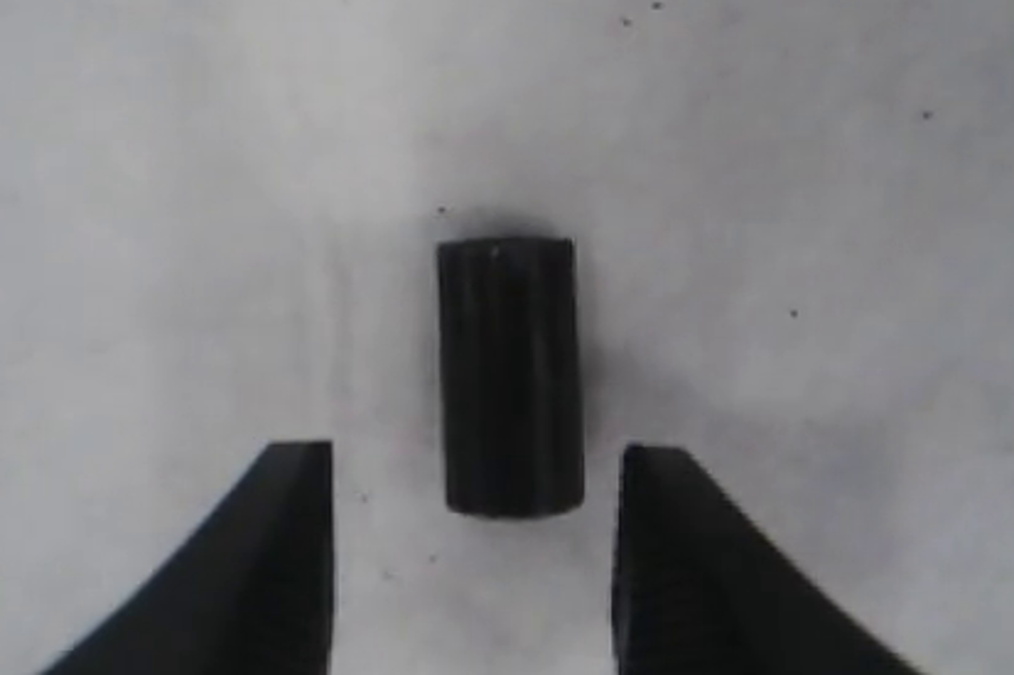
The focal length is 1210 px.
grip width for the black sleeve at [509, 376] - 1.8 cm
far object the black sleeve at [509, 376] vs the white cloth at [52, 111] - The white cloth
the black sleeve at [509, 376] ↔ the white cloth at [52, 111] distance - 7.4 cm
